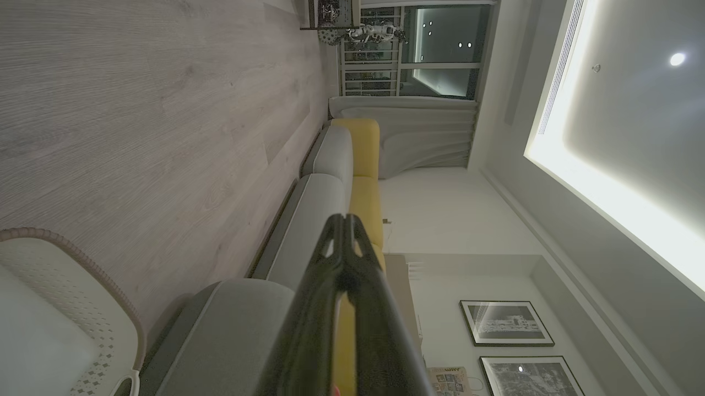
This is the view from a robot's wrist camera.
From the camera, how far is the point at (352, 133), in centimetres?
About 296.6 cm from the camera.

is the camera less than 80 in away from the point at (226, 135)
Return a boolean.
True

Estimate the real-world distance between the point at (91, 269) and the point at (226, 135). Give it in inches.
About 27.9 in, straight-line.

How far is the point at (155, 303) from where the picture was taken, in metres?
0.630 m or so.

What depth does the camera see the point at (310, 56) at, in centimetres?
Around 237.3 cm.

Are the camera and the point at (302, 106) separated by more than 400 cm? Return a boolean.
False

